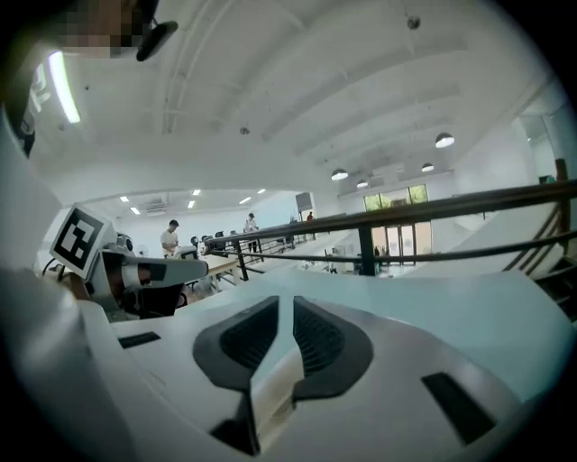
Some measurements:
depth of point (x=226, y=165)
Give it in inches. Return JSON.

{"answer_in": 128.3}

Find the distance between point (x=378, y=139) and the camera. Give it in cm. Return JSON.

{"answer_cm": 366.5}

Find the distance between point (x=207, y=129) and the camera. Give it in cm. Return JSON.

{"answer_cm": 267.4}

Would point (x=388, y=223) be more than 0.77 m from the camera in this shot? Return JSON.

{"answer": false}

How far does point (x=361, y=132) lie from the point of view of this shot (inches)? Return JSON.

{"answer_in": 138.2}

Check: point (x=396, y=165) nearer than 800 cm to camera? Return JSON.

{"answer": true}

